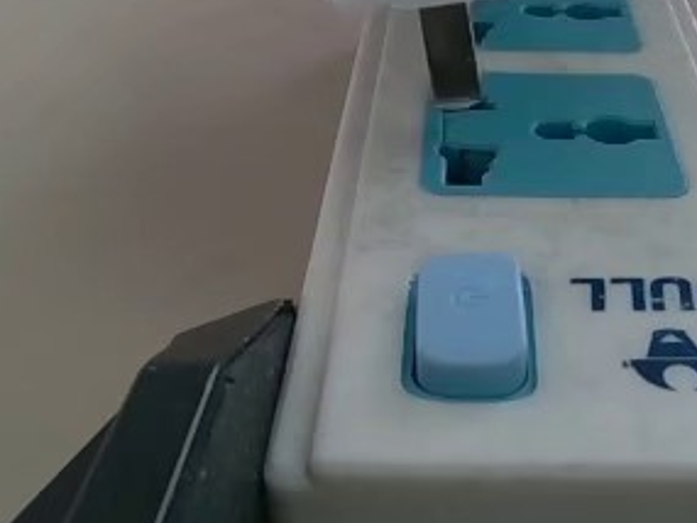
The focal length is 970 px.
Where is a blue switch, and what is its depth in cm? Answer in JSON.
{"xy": [465, 328], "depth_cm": 9.3}
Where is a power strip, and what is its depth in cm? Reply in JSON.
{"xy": [571, 409], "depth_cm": 8.9}
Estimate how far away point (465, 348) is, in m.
0.091
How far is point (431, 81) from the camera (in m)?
0.145
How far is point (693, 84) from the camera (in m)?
0.147
